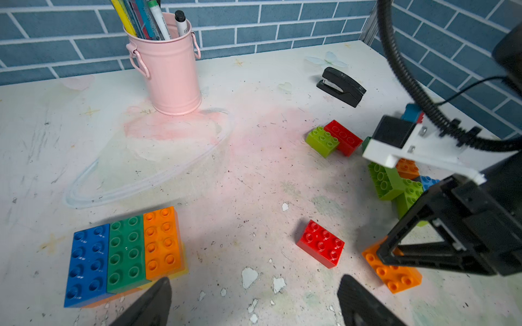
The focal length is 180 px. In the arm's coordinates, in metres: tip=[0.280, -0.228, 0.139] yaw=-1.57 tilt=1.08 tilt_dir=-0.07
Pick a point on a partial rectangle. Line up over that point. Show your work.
Partial rectangle: at (124, 247)
Spot straight below the gripper: (239, 295)
Gap right in the image ≈ -0.119 m
Gap up in the image ≈ 0.035 m
Image right, in the arm's axes = (cos(yaw), sin(yaw)) = (cos(-1.57), sin(-1.57)) = (0.001, -1.000)
Image up, in the arm's axes = (-sin(yaw), cos(yaw)) = (1.000, 0.001)
Move = gap right × image right + gap up × image up = -0.119 × (0.001, -1.000) + 0.035 × (1.000, 0.001) = (0.035, 0.119) m
Target = tip + move = (0.280, -0.228) + (0.035, 0.119) = (0.315, -0.109) m
Length of the move = √(0.035² + 0.119²) = 0.124 m
Lined up already (within 0.02 m)? 0.124 ≥ 0.02, so no
